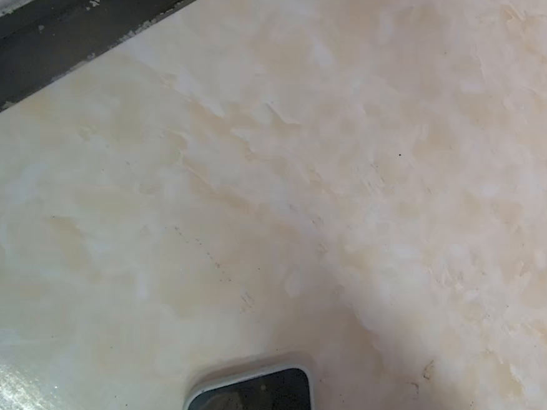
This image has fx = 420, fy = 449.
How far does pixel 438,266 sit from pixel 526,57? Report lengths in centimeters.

approx. 19.7 centimeters

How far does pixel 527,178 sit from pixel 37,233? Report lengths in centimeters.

approx. 34.3 centimeters

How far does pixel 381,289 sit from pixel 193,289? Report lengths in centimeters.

approx. 12.4 centimeters

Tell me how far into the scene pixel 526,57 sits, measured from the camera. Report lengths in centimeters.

approx. 32.6 centimeters

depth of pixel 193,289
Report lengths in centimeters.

approx. 28.3 centimeters

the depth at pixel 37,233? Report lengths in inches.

approx. 10.7 inches

